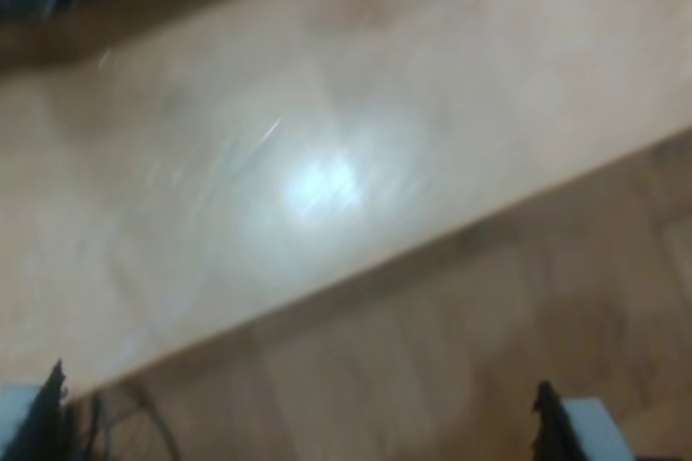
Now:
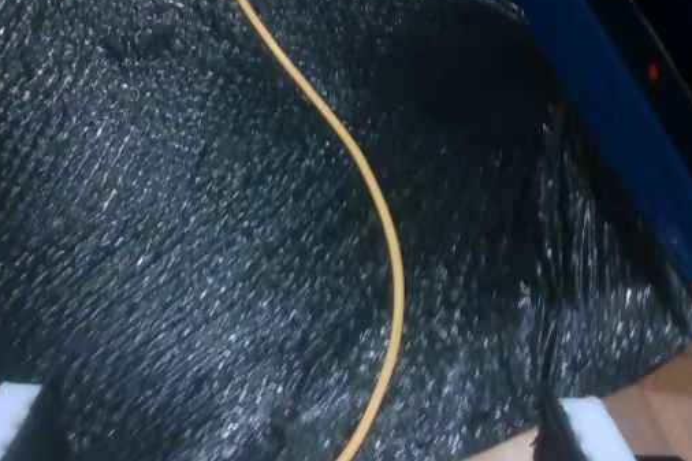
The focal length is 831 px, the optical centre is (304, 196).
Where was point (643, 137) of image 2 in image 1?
out of view
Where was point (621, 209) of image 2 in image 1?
out of view
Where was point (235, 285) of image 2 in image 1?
out of view
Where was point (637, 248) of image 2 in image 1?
out of view
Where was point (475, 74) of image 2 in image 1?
out of view
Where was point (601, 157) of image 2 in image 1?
out of view
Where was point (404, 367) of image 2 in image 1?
out of view
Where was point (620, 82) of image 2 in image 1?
out of view
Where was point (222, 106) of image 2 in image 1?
out of view
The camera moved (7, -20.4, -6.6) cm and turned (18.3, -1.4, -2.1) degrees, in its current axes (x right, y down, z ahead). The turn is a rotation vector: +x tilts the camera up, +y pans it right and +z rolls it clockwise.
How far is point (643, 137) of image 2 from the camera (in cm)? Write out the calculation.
In image 1: out of view, so can't triangulate
Depth by eye: about 60.0 cm
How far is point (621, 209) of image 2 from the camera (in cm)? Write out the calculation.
In image 1: out of view, so can't triangulate
Depth by eye: about 52.2 cm
